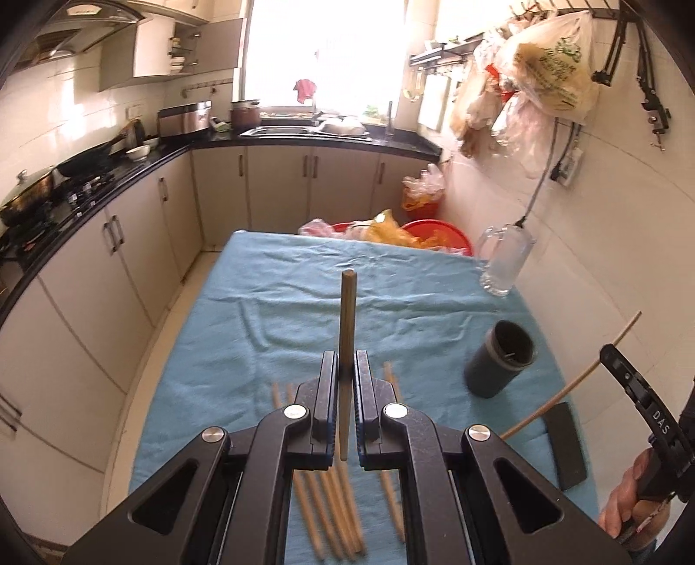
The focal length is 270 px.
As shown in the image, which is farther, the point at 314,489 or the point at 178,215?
the point at 178,215

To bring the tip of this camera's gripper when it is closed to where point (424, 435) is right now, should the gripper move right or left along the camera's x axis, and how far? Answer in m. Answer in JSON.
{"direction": "right", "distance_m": 0.023}

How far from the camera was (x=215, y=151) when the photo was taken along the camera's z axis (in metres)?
1.24

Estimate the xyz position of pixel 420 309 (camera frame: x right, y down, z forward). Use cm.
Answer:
(14.0, 3.7, 48.1)

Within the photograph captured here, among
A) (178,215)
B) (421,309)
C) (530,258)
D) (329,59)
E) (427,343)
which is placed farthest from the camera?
(329,59)

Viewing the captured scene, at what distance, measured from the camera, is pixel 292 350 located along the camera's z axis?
0.38 meters

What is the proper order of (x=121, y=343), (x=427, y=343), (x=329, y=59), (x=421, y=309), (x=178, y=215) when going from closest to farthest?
(x=427, y=343) → (x=421, y=309) → (x=121, y=343) → (x=178, y=215) → (x=329, y=59)

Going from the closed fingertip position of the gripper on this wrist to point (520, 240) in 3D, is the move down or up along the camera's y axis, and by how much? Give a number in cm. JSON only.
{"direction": "up", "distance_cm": 13.7}

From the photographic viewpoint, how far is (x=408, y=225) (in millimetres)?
1027

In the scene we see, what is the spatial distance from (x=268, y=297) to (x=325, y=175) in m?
1.14

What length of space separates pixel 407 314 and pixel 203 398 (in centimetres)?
36.2

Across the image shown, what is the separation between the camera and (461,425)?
31.6 cm

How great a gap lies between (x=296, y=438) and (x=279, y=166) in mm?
1504

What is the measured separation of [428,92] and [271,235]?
1.49 m

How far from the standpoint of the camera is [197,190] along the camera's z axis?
4.546 ft

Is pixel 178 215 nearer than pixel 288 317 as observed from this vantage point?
No

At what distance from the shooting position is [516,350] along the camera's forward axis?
13.31 inches

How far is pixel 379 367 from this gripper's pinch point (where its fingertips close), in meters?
0.27

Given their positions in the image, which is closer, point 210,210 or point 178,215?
point 178,215

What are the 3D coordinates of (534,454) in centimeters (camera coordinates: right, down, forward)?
(28.7, 25.1, 27.1)

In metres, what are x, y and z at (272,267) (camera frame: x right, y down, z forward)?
(-0.145, -0.043, 0.518)

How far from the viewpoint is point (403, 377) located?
0.37 meters

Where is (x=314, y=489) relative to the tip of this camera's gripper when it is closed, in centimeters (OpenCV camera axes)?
(-3.4, 18.9, 10.6)

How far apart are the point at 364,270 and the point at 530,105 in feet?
2.20

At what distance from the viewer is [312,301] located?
0.46 meters

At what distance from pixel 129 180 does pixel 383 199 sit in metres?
1.32

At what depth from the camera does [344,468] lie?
26.0cm
